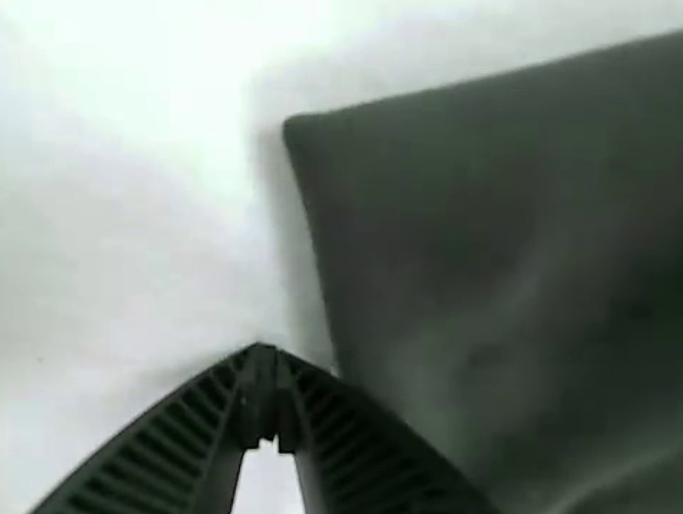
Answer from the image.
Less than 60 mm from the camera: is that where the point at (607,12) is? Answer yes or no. No.
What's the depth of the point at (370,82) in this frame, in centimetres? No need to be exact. About 10 cm.
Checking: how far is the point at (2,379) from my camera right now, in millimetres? About 111 mm.
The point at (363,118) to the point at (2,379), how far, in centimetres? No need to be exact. About 8 cm.
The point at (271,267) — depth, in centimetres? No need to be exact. About 11 cm.
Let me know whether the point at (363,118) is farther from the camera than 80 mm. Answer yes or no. Yes.
